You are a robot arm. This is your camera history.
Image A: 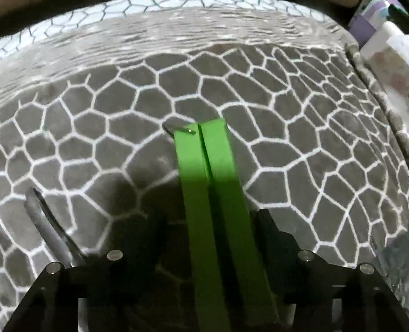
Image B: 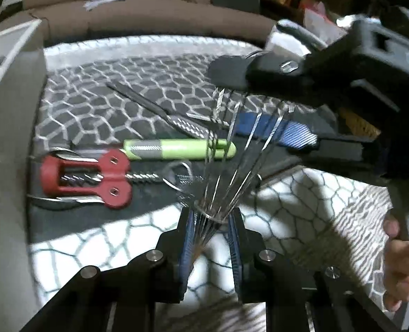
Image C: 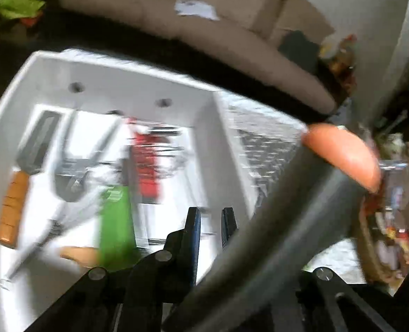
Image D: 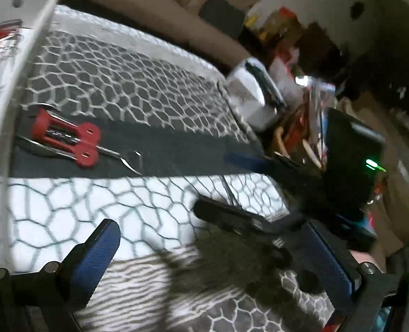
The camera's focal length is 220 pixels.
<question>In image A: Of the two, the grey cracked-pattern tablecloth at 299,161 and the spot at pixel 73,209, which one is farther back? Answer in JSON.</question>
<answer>{"estimate": "grey cracked-pattern tablecloth at 299,161"}</answer>
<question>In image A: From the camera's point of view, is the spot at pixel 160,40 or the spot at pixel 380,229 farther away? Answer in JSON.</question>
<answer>{"estimate": "spot at pixel 160,40"}</answer>
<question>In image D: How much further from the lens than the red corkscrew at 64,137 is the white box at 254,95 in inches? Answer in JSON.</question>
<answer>{"estimate_in": 12.6}</answer>
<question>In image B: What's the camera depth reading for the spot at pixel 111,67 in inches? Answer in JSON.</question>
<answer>{"estimate_in": 13.4}</answer>
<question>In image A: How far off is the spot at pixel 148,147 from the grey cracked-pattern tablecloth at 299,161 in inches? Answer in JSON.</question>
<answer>{"estimate_in": 4.3}</answer>
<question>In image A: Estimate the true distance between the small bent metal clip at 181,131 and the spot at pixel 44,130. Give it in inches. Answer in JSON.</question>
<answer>{"estimate_in": 4.3}</answer>
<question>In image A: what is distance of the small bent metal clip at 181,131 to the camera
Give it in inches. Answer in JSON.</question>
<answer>{"estimate_in": 4.9}</answer>
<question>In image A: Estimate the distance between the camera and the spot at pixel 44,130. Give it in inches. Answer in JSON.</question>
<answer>{"estimate_in": 5.2}</answer>
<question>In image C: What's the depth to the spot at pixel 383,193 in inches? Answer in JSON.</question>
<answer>{"estimate_in": 20.3}</answer>
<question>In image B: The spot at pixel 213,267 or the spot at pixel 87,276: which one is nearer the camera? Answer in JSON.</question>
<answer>{"estimate": "spot at pixel 87,276"}</answer>
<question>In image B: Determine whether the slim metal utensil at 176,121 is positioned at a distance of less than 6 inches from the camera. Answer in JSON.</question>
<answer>{"estimate": false}</answer>
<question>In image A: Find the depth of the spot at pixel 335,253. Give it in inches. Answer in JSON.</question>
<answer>{"estimate_in": 5.0}</answer>
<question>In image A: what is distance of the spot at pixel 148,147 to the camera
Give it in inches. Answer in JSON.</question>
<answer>{"estimate_in": 5.5}</answer>
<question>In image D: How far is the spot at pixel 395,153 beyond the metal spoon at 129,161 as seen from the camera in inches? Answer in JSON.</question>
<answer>{"estimate_in": 38.7}</answer>
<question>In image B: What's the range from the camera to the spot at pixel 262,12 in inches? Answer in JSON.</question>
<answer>{"estimate_in": 52.8}</answer>
